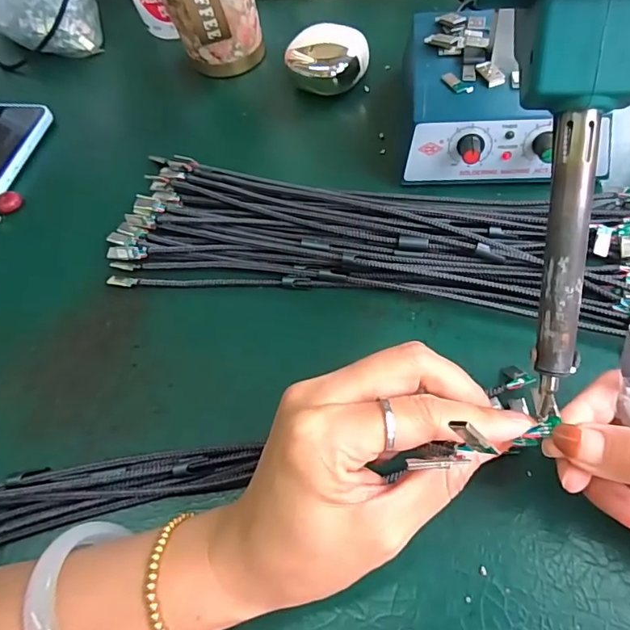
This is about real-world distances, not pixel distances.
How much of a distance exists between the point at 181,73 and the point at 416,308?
0.373 meters

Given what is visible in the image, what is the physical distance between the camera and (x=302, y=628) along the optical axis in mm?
225

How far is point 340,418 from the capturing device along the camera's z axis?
163 mm

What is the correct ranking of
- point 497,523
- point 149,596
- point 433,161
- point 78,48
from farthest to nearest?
point 78,48, point 433,161, point 497,523, point 149,596

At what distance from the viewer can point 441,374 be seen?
176mm

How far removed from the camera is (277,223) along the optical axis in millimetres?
315

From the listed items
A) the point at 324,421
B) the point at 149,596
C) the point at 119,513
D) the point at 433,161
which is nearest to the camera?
the point at 324,421

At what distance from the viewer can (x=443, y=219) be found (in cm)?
28.7

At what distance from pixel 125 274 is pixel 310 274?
125 mm

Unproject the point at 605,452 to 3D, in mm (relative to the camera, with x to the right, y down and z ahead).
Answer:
(103, 47, 161)

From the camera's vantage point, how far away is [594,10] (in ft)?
0.378

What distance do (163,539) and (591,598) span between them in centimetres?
17.9

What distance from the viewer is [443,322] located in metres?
0.275

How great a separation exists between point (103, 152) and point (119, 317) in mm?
335

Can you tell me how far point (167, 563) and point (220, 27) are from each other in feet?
1.135

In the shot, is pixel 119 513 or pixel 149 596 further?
pixel 119 513

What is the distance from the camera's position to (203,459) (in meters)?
0.259

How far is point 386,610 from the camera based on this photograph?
22.0 cm

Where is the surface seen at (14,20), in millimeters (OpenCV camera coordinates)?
(-258, -261, 437)

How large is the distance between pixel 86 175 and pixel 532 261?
0.505 metres

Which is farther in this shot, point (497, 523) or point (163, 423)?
point (163, 423)

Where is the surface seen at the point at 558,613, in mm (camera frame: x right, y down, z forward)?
(105, 125, 204)
